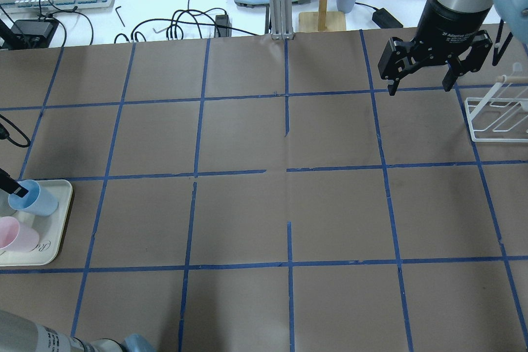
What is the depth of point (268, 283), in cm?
77.1
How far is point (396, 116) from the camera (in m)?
0.937
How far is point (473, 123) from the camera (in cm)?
90.5
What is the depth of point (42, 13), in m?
1.285
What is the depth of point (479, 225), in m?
0.800
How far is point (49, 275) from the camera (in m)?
0.803
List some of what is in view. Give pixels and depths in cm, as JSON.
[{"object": "black power adapter", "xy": [382, 17], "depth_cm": 116.2}, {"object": "wooden mug tree", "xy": [321, 20], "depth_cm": 114.4}, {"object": "blue cup on desk", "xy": [344, 6], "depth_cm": 117.9}]
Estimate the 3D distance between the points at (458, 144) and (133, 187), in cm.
85.6
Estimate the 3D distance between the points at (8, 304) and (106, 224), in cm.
26.8
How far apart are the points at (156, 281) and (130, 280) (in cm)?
6.5
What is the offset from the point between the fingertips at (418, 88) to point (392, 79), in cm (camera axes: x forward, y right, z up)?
-3.3, -5.4, 0.5
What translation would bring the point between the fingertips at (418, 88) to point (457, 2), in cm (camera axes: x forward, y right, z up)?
-17.9, -2.7, 5.4
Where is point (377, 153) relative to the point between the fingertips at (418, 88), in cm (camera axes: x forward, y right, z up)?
32.0, 2.1, -8.7
